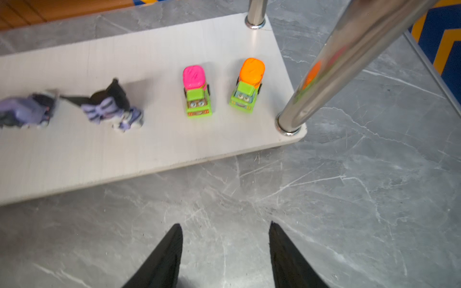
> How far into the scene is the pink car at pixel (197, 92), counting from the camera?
17.4 centimeters
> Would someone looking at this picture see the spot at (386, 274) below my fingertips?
yes
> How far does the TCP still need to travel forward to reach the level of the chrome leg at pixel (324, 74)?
5.0 centimeters
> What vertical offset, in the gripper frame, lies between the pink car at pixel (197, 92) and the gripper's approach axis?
5.1 centimeters up
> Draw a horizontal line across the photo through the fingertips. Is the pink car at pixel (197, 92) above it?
yes
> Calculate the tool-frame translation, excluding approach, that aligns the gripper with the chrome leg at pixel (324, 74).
6.7 centimeters right, then 7.5 centimeters up
